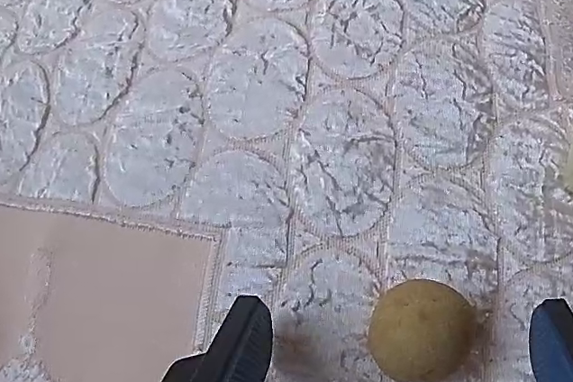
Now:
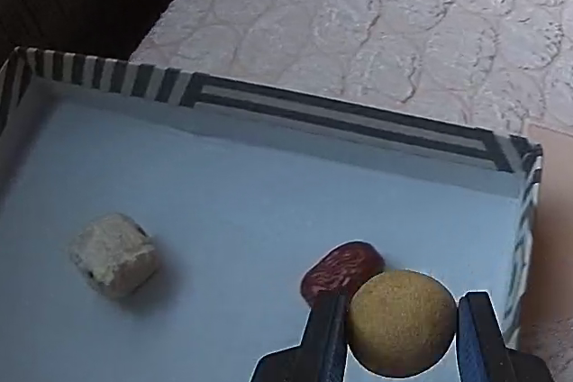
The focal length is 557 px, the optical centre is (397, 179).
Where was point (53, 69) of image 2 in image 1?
out of view
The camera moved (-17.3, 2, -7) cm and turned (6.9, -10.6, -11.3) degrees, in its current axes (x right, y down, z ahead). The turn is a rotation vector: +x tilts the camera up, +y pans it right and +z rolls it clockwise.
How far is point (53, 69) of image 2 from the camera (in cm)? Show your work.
In image 1: out of view, so can't triangulate
Estimated depth: about 20.4 cm
